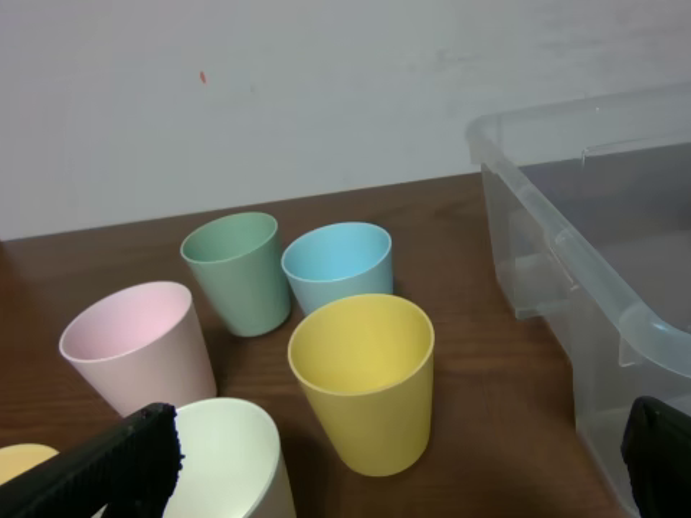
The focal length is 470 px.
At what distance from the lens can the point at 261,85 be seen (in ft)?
1.788

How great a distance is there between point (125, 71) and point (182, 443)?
469 millimetres

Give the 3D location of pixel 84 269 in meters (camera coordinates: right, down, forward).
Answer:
(-0.296, 0.012, 0.562)

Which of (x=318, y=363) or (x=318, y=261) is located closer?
(x=318, y=363)

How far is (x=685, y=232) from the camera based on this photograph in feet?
1.269

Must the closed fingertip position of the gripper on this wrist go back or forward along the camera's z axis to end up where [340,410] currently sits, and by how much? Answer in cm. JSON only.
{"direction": "forward", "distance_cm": 13.2}

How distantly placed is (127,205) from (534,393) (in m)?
0.560

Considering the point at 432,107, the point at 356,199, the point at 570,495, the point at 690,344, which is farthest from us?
the point at 356,199

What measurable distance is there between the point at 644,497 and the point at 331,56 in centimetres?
52.4

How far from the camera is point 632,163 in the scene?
0.358m

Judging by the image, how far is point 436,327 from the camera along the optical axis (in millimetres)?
362

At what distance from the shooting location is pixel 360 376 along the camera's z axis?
0.294 metres

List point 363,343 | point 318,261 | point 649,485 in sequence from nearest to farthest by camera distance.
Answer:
point 649,485
point 363,343
point 318,261

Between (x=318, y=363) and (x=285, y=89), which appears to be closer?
(x=318, y=363)

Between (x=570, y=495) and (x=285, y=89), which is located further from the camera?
(x=285, y=89)

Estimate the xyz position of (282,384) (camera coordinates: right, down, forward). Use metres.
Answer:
(-0.044, 0.092, 0.345)

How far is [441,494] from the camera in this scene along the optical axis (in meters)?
0.248

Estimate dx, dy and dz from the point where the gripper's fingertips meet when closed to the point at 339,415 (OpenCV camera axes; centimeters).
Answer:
(-1.1, 4.2, 13.4)

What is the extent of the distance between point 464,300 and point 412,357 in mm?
136

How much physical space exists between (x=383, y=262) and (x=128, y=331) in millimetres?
184

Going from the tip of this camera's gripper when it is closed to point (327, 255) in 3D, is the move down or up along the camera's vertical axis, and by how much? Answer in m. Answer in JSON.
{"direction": "up", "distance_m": 0.037}

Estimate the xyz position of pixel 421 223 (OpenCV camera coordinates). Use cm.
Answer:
(8.3, -3.8, 50.5)

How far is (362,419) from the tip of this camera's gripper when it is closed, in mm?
141

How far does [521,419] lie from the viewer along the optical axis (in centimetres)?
27.6

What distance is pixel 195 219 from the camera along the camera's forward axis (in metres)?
0.628

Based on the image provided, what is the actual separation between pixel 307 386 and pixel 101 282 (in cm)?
38.9

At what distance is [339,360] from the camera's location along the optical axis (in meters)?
0.284
